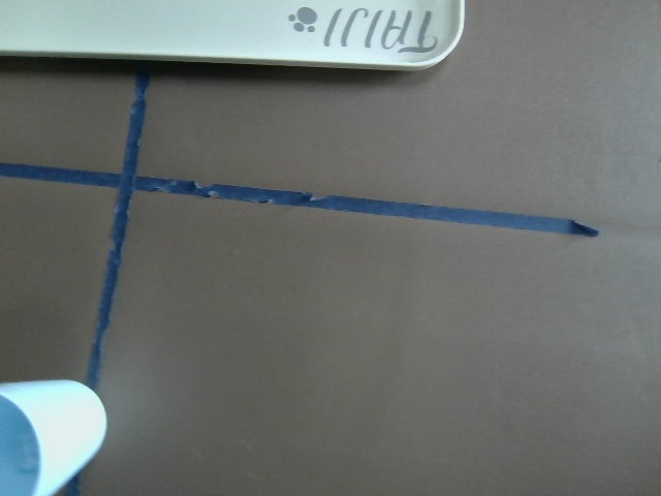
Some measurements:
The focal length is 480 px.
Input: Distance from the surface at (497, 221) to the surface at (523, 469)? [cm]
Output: 16.1 cm
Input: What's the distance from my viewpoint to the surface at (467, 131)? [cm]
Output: 32.9 cm
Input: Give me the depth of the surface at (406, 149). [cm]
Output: 32.8 cm
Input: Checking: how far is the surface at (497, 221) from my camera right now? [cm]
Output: 32.2 cm
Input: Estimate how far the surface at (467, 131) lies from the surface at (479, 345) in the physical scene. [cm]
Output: 14.5 cm
